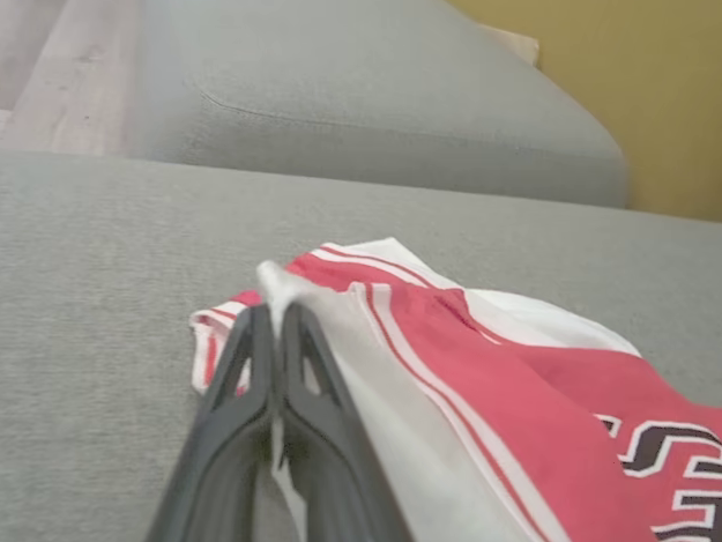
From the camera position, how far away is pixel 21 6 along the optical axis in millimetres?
1457

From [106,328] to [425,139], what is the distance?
0.455 meters

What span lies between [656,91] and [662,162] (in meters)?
0.092

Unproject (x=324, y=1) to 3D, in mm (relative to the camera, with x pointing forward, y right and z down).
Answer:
(773, -51, -369)

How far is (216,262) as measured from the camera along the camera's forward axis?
262 mm

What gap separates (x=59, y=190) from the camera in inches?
11.30

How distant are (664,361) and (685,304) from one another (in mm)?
75

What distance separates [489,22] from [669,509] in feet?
3.523

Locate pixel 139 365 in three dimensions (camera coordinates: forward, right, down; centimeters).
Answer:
(20.0, -8.2, 3.5)

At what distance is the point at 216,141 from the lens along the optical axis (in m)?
0.531

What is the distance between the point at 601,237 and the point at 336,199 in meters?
0.185

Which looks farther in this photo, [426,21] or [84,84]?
[84,84]

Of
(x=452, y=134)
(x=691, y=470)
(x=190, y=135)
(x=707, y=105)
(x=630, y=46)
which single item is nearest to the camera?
(x=691, y=470)

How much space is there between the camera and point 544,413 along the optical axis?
0.189 m

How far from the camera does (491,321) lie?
257mm

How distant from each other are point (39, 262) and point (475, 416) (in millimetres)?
187

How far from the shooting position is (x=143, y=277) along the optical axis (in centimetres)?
23.9

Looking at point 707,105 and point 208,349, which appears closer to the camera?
point 208,349

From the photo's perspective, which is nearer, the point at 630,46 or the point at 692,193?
the point at 692,193

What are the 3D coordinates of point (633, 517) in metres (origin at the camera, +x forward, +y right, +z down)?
(0.166, 0.075, 0.068)

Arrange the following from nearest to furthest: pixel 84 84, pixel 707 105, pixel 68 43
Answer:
1. pixel 707 105
2. pixel 84 84
3. pixel 68 43

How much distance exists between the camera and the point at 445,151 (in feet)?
2.013

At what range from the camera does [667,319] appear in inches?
13.13
